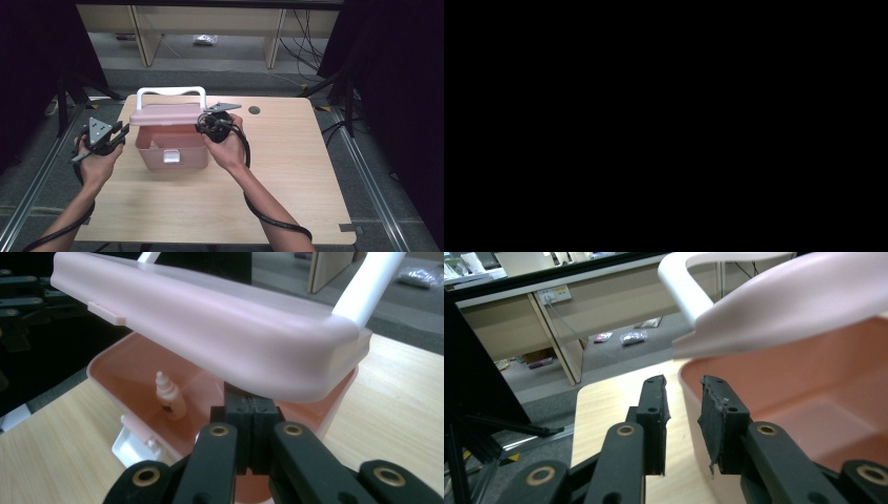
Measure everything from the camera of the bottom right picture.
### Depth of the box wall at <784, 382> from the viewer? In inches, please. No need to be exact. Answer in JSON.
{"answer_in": 11}

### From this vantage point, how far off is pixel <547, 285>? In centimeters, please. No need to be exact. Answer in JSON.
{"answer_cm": 125}

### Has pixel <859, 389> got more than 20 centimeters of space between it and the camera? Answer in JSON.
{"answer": true}

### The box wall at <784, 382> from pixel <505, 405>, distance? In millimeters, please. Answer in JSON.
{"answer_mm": 1259}

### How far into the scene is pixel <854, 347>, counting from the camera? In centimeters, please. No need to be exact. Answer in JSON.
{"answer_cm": 26}

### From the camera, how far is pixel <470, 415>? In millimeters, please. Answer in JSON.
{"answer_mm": 1065}

